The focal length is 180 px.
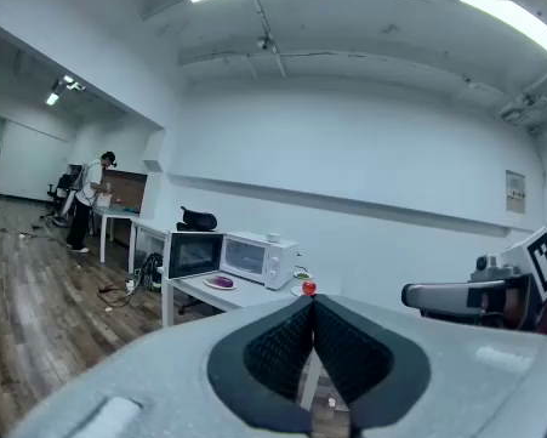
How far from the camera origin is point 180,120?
8.894 feet

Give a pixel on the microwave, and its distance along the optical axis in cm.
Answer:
(261, 256), 114.9 cm

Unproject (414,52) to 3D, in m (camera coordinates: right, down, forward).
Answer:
(1.427, -1.838, 1.150)

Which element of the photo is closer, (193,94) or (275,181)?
(275,181)

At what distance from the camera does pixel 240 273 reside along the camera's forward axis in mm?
1143

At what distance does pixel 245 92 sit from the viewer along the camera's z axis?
2.340m

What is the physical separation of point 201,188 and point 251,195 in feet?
2.636

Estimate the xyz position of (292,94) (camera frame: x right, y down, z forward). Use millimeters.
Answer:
(192, -1637, 2100)

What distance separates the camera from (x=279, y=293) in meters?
1.005

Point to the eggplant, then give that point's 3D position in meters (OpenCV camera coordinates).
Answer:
[222,282], at (-0.282, 0.340, 0.992)

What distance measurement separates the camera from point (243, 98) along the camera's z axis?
234.6 cm

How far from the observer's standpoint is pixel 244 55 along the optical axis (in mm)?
1879

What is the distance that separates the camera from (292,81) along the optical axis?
2110 millimetres

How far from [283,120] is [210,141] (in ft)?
3.521

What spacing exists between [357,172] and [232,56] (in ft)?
7.426

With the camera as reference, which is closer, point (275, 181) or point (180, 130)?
point (275, 181)

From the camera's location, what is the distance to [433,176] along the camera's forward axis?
1.523 metres

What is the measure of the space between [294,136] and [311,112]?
38.7 cm

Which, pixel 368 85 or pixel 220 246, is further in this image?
pixel 368 85
